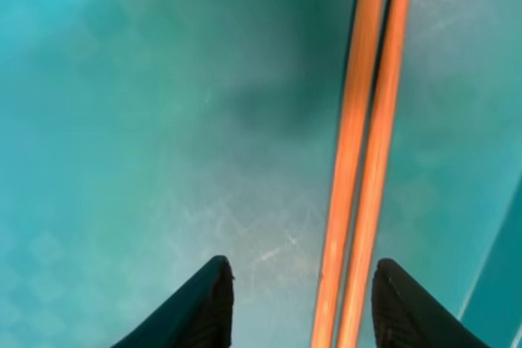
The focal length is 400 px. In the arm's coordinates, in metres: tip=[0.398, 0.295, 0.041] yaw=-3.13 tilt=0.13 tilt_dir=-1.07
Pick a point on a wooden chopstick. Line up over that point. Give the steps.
Wooden chopstick: pixel (382, 115)
Spot straight below the gripper: (308, 198)
Gap right in the image: about 0.022 m
Gap up in the image: about 0.030 m
Image right, in the arm's axes = (cos(yaw), sin(yaw)) = (cos(-3.13), sin(-3.13)) = (-1.000, -0.012)
Image up, in the arm's axes = (-sin(yaw), cos(yaw)) = (0.012, -1.000)
Move = gap right * image right + gap up * image up = 0.022 * (-1.000, -0.012) + 0.030 * (0.012, -1.000) = (-0.022, -0.030) m
Goal = tip + move = (0.398, 0.295) + (-0.022, -0.030) = (0.376, 0.265) m
Length of the move = sqrt((-0.022)^2 + (-0.030)^2) = 0.037 m
Lined up already (within 0.02 m)? 0.037 >= 0.02, so no
